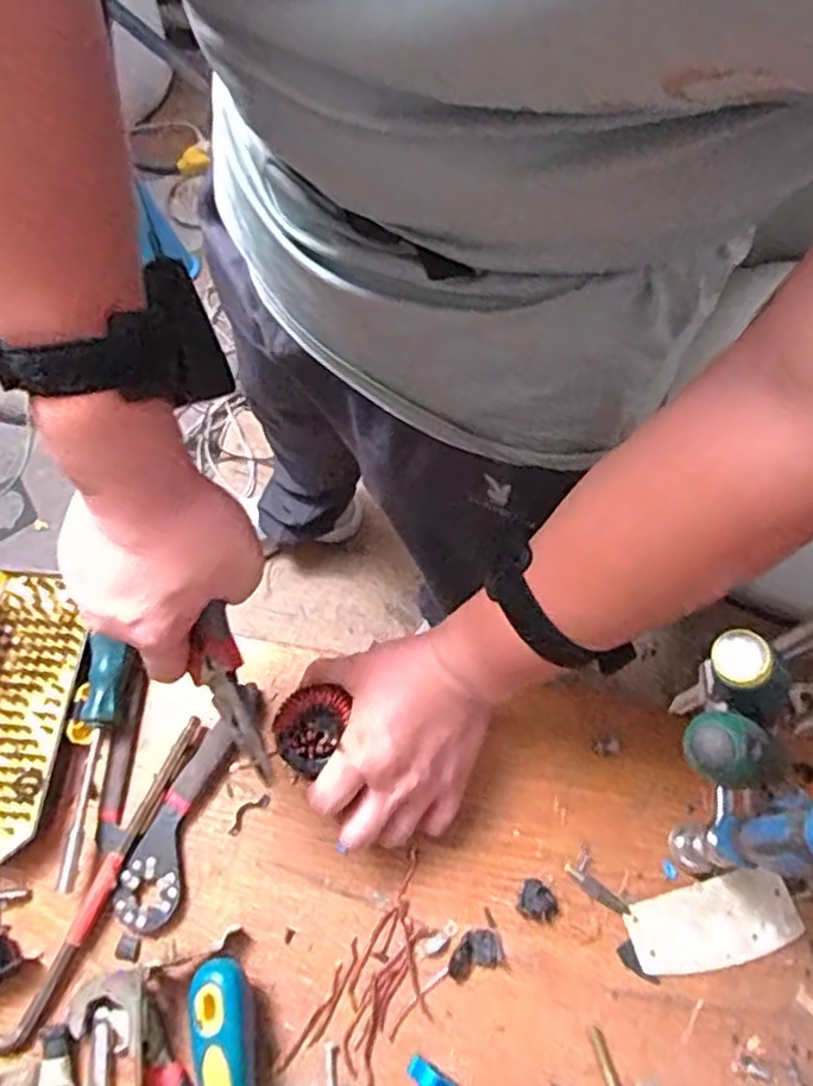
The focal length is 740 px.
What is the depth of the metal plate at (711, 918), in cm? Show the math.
Edge pixels: (620, 952), (793, 900)
Actual size ≈ 10.8 cm
Apparent size = √((793 − 620)² + (952 − 900)²) = 181 px
Distance = focal length × actual size ÷ apparent size = 740 × 10.8 ÷ 181 = 44.2 cm
